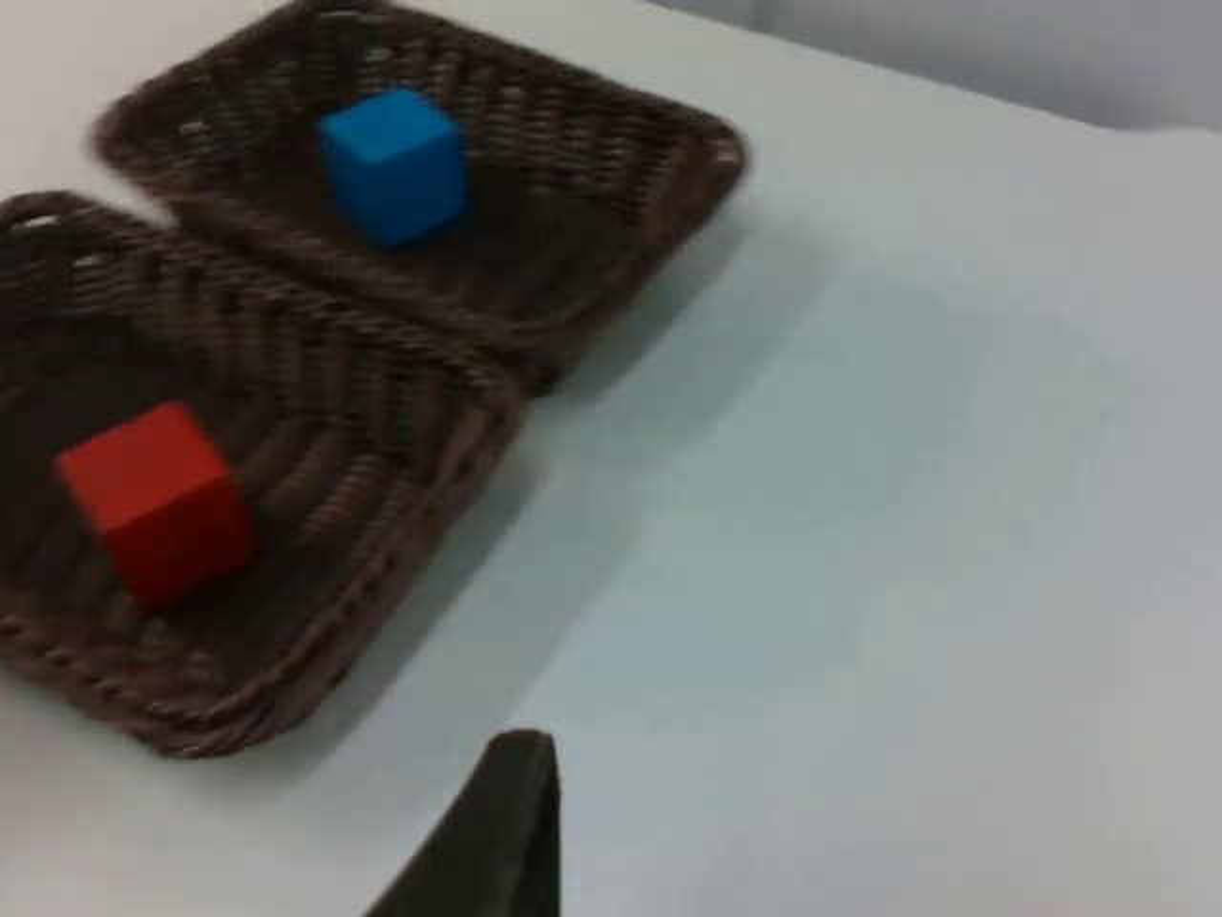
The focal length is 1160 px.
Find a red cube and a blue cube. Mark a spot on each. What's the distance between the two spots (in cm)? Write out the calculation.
Red cube: at (149, 482), depth ≈ 43.2 cm
Blue cube: at (392, 148), depth ≈ 56.2 cm
Gap in the image plane ≈ 17.5 cm
Depth gap = 56.2 − 43.2 = 13.0 cm
Straight-line distance = √(gap in the image plane² + depth gap²) = √(17.5² + 13.0²) = 21.8 cm
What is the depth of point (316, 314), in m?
0.493
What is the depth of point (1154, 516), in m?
0.497
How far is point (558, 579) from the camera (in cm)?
47.6
